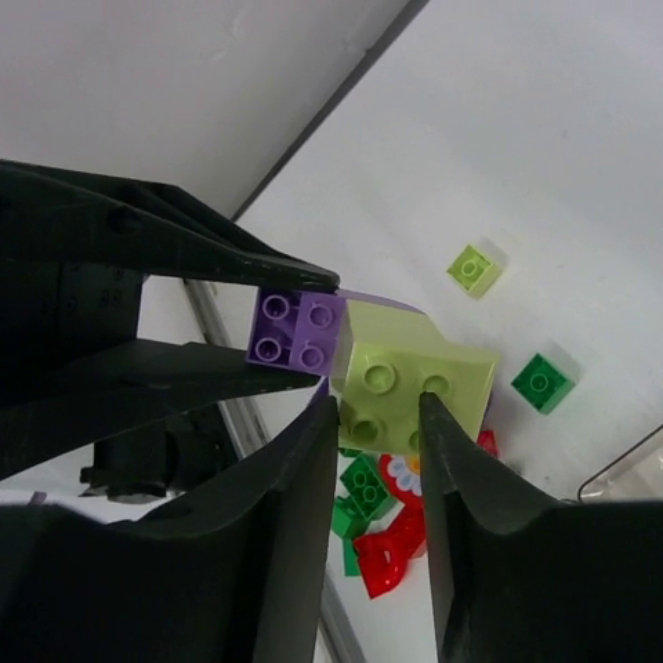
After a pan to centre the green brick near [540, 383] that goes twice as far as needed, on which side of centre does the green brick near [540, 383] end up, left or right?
left

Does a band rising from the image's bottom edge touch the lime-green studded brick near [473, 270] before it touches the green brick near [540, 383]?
no

